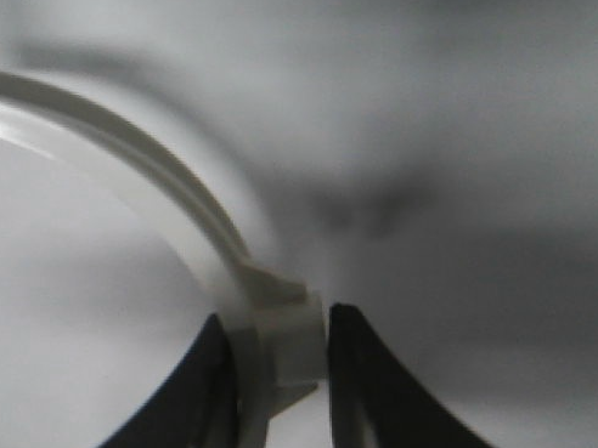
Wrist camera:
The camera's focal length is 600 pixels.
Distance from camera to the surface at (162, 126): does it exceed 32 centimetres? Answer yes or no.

No

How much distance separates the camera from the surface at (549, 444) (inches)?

6.3 inches

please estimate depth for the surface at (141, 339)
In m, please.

0.152 metres

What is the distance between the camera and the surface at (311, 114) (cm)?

13.0 centimetres

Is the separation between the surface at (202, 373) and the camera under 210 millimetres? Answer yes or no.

Yes

